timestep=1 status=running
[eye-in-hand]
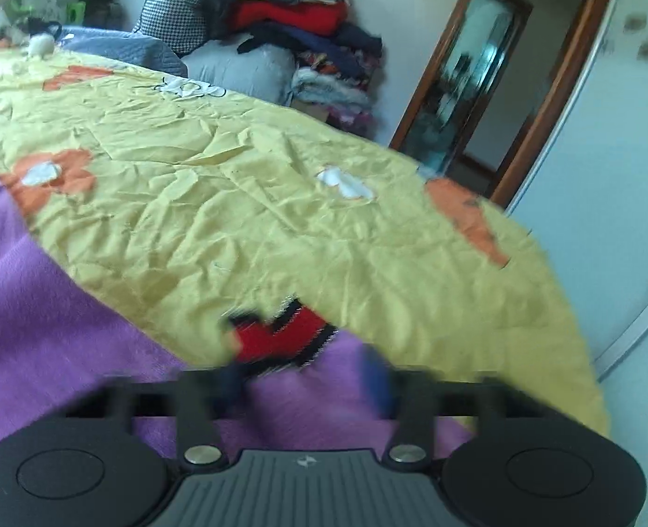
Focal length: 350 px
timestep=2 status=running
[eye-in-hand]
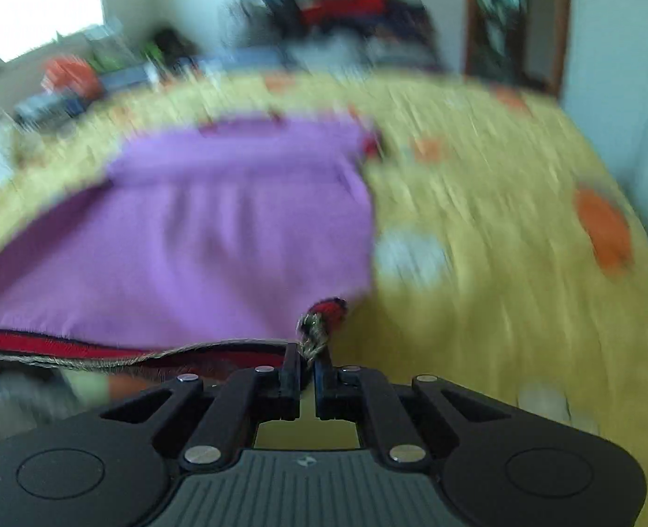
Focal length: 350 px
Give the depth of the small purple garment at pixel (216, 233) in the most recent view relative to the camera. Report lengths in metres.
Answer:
0.363 meters
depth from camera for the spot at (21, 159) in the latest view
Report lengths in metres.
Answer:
0.676 meters
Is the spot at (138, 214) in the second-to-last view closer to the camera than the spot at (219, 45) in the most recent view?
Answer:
yes
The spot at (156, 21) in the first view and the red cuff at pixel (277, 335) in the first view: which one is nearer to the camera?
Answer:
the red cuff at pixel (277, 335) in the first view
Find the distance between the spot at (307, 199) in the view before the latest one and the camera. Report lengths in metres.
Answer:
0.283 meters
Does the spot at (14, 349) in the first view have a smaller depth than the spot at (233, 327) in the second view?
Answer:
yes
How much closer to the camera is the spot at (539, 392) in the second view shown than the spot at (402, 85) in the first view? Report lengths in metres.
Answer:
1.723 meters
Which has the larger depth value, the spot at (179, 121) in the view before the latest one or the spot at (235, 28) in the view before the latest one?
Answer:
the spot at (235, 28) in the view before the latest one
